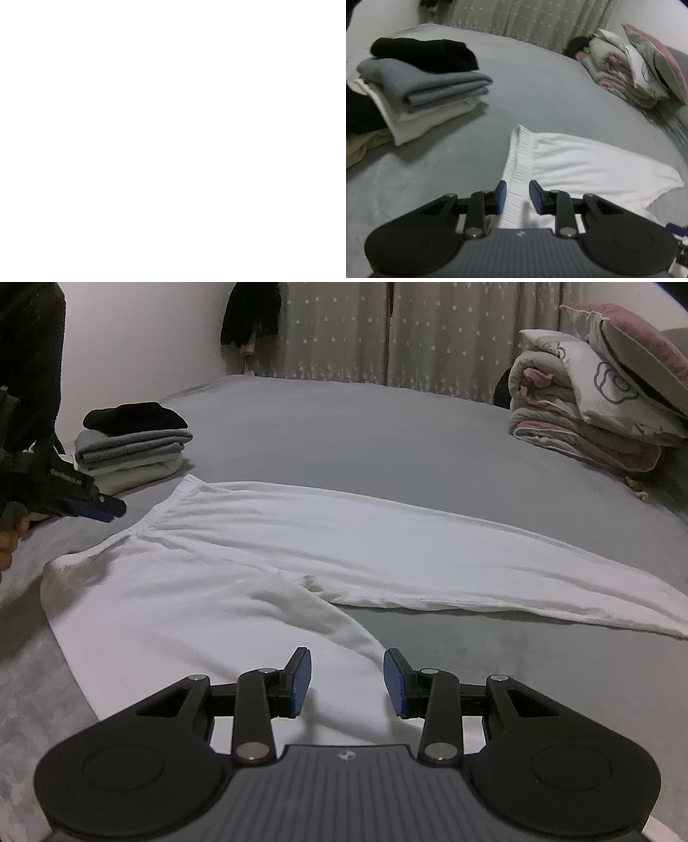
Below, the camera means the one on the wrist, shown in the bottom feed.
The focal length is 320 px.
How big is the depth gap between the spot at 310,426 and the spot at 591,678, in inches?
~17.4 in
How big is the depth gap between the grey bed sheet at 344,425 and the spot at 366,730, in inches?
~18.9 in
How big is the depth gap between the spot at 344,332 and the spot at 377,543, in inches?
~63.6 in
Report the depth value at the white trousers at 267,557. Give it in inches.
~10.4 in
